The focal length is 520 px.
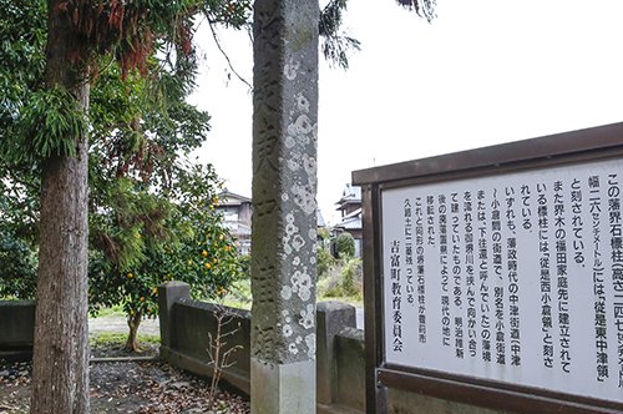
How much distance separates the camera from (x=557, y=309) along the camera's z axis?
6.26 feet

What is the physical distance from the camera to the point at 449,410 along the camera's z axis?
450 centimetres

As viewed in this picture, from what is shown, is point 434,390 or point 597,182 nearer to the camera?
point 597,182

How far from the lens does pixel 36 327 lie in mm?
4196

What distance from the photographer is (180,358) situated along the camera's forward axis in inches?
331

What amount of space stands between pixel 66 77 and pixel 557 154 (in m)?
3.85

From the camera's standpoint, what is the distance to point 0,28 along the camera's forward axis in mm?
5459

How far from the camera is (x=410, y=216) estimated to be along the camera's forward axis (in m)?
2.41

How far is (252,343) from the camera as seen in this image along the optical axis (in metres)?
2.92

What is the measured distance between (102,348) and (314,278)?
8.68 m

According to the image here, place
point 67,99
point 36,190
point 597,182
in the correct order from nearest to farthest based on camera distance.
1. point 597,182
2. point 67,99
3. point 36,190

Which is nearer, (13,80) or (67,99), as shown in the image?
(67,99)

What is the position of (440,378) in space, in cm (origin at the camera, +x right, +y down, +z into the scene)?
(54, 72, 219)

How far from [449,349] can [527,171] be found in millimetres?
801

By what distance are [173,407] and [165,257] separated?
3.22 m

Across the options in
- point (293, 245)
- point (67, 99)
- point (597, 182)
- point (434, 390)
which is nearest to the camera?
point (597, 182)

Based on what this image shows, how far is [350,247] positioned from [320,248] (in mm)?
1799

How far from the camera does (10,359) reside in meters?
8.80

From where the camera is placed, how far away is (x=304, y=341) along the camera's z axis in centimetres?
282

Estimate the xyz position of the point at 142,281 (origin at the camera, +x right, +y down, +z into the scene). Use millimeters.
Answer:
(-2966, 1306, 9119)

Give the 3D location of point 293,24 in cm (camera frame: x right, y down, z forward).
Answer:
(-10, -101, 290)

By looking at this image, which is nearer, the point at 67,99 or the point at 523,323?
the point at 523,323

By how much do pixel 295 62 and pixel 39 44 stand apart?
4145 mm
